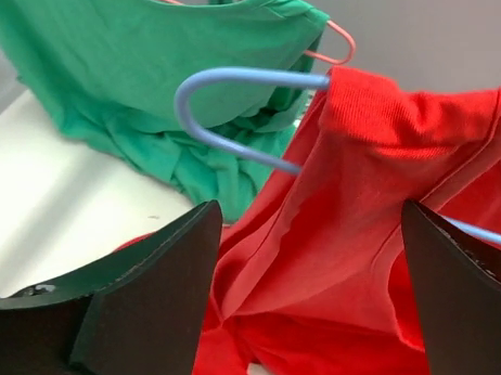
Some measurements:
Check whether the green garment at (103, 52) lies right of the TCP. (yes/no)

No.

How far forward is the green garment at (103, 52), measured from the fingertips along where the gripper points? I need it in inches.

11.4 in.

